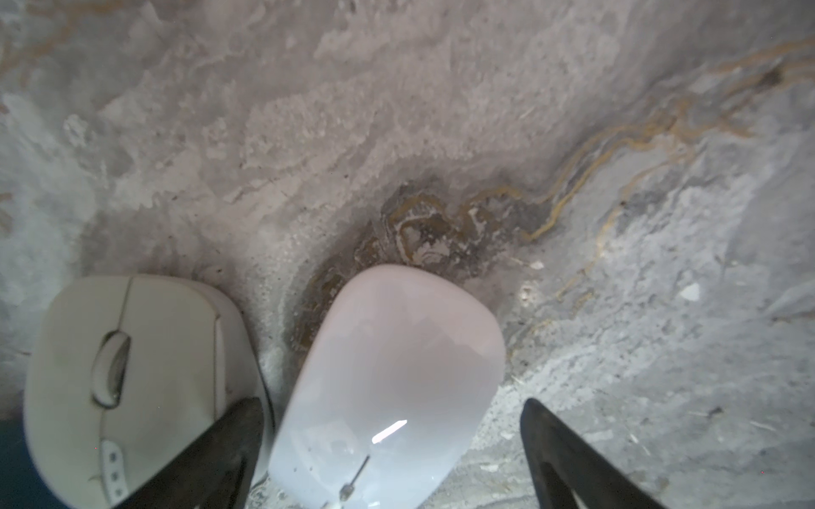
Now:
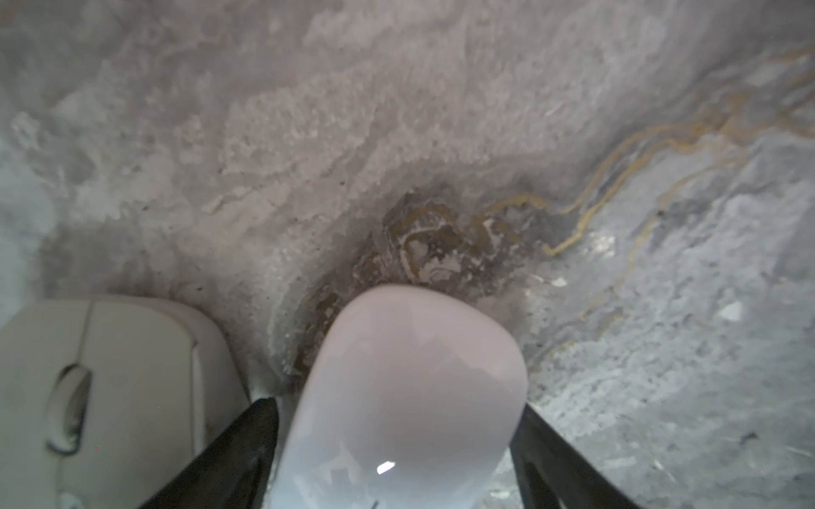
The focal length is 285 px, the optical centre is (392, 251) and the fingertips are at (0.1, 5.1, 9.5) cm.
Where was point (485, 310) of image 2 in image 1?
[472, 290]
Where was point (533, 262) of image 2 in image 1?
[513, 247]
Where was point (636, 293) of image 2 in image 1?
[605, 275]
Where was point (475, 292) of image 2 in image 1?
[462, 273]
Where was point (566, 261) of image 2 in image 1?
[542, 246]
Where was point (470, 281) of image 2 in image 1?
[458, 264]
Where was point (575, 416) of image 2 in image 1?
[556, 391]
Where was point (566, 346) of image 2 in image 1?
[545, 324]
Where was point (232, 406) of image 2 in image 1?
[247, 376]
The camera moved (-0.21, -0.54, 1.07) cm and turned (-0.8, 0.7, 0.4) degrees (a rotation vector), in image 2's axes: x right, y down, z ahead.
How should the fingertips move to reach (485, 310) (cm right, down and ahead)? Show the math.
In image 1: (472, 290)
Lens distortion: small
Without the rotation = (472, 290) rotated by (0.8, -0.7, -0.4) degrees = (468, 285)
Shift in y = 285 - 310 = -25 px
Pixels from centre = 285 - 251 = 34 px
Depth = (focal length * move down - pixels from centre * move ahead) / shift = (285 * (-0.54) - 34 * 1.07) / (-25) = (-153.9 - 36.38) / (-25) = -190.28 / (-25) = 7.6 cm
Right of the camera = (x - centre x) * depth / focal length = (485 - 392) * 7.6 / 285 = 2.5 cm
Down from the camera = (y - centre y) * depth / focal length = (310 - 251) * 7.6 / 285 = 1.6 cm
Offset = (right, down, depth) - fingertips = (2.5, 1.6, 7.6) - (0.1, 5.1, 9.5) = (2.4, -3.5, -1.9) cm
Is that point where the fingertips would close? no
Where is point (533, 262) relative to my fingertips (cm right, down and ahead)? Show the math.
In image 1: (513, 247)
Lens distortion: small
Without the rotation = (513, 247) rotated by (0.8, -0.7, -0.4) degrees = (509, 242)
Shift in x = 509 - 533 = -24 px
Pixels from centre = 509 - 392 = 117 px
Depth = (focal length * move right - pixels from centre * move ahead) / shift = (285 * (-0.21) - 117 * 1.07) / (-24) = (-59.85 - 125.19) / (-24) = -185.04 / (-24) = 7.7 cm
Right of the camera = (x - centre x) * depth / focal length = (533 - 392) * 7.7 / 285 = 3.8 cm
Down from the camera = (y - centre y) * depth / focal length = (262 - 251) * 7.7 / 285 = 0.3 cm
Offset = (right, down, depth) - fingertips = (3.8, 0.3, 7.7) - (0.1, 5.1, 9.5) = (3.7, -4.8, -1.8) cm
Is that point where the fingertips would close? no
